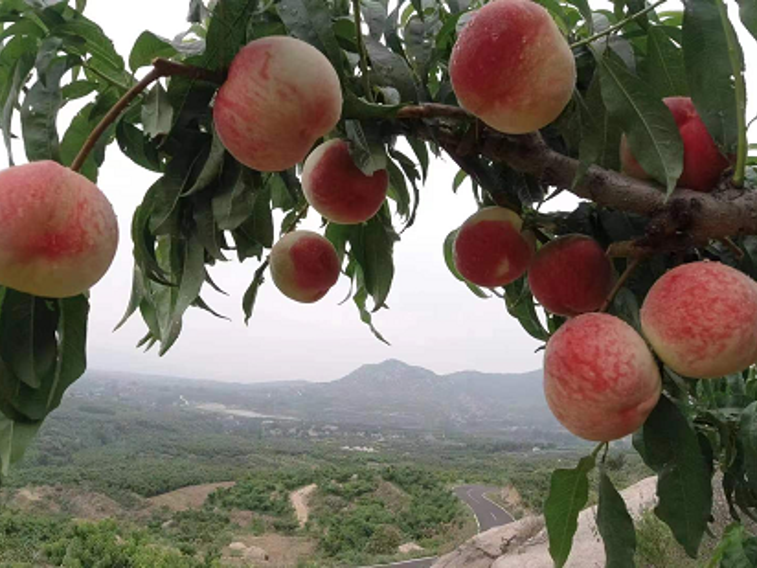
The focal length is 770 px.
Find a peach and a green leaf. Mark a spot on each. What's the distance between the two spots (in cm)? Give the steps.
Peach: pixel (41, 230), depth ≈ 38.2 cm
Green leaf: pixel (678, 475), depth ≈ 47.9 cm
Gap across the image ≈ 38.6 cm
Depth gap = 47.9 − 38.2 = 9.7 cm
Total distance = √(gap across the image² + depth gap²) = √(38.6² + 9.7²) = 39.8 cm
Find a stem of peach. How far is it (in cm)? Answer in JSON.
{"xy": [135, 92], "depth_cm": 37.8}
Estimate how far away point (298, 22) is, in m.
0.415
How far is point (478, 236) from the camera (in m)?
0.567
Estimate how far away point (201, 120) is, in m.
0.451
